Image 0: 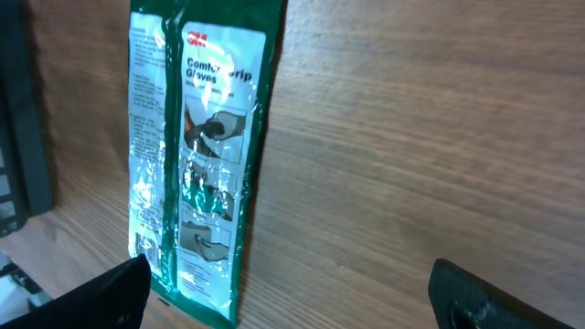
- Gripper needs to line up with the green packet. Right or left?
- left
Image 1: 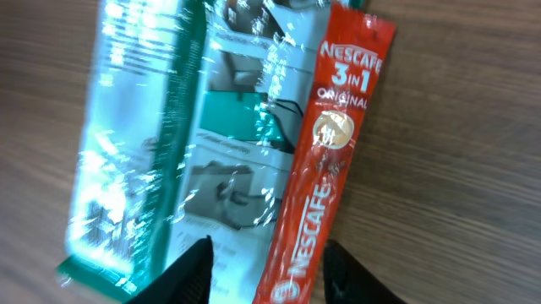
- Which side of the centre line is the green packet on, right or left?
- left
